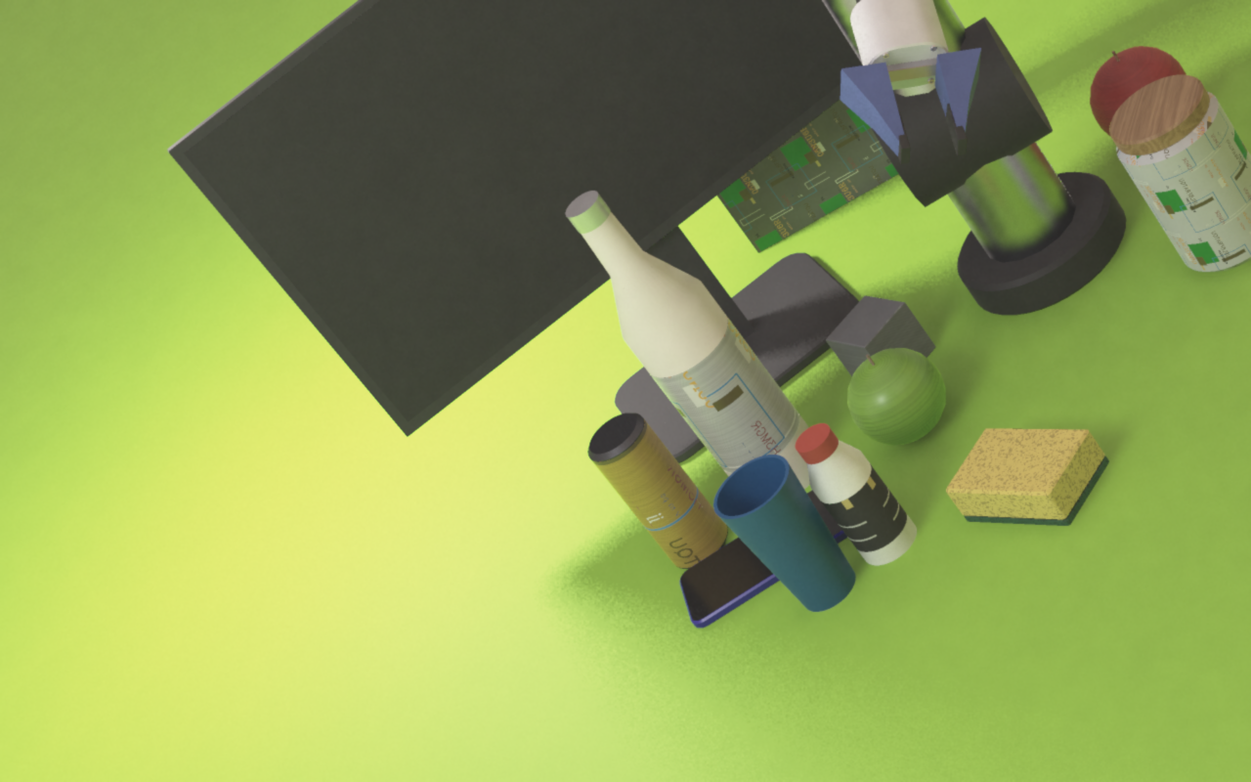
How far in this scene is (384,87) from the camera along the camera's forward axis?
2301 millimetres

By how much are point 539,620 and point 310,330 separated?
79.0 centimetres

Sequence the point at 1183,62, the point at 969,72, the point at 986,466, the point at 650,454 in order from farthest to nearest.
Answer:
the point at 1183,62, the point at 650,454, the point at 986,466, the point at 969,72

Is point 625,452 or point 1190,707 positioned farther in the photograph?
point 625,452

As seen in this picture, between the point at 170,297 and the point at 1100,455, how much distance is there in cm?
157.5

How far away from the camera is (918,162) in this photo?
221.2 cm

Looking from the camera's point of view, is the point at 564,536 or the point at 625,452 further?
the point at 564,536

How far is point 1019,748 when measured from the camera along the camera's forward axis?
74.86 inches

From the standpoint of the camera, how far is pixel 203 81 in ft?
12.706

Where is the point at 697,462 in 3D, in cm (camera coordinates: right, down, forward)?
(6.1, 6.1, 240.6)

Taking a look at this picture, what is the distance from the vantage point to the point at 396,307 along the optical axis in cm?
237.5

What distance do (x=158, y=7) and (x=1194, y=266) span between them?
7.879 ft

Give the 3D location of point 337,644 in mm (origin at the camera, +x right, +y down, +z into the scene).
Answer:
(-256, 226, 2529)

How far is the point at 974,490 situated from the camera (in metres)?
2.085

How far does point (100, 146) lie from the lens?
392.3 cm

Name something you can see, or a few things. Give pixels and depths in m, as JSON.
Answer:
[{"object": "sponge", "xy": [1027, 476], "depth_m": 2.060}, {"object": "cup", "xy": [785, 531], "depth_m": 2.095}]

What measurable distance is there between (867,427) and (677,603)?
20.9cm

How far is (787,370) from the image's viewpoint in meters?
2.414
